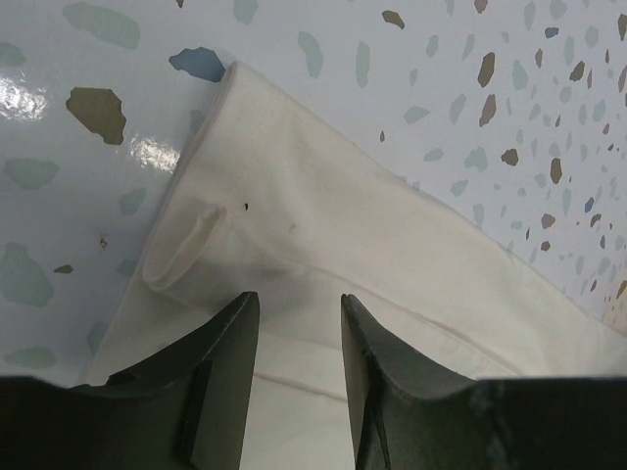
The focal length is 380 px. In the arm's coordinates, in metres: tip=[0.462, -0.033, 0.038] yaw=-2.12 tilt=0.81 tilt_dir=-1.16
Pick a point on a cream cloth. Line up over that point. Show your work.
Cream cloth: pixel (277, 211)
Going straight down, the gripper lands at: (272, 283)
Offset right in the image ≈ 0.003 m
Offset up in the image ≈ 0.033 m
Image right, in the arm's axes = (cos(yaw), sin(yaw)) = (cos(-2.12), sin(-2.12)) = (-0.522, -0.853)
Image up, in the arm's axes = (-sin(yaw), cos(yaw)) = (0.853, -0.522)
Move = offset right × image right + offset up × image up = 0.003 × (-0.522, -0.853) + 0.033 × (0.853, -0.522) = (0.027, -0.020) m
New position = tip + move = (0.462, -0.033) + (0.027, -0.020) = (0.489, -0.053) m
Length of the move = √(0.027² + (-0.020)²) = 0.034 m
Lined up before moving (within 0.02 m)? 0.034 ≥ 0.02, so no
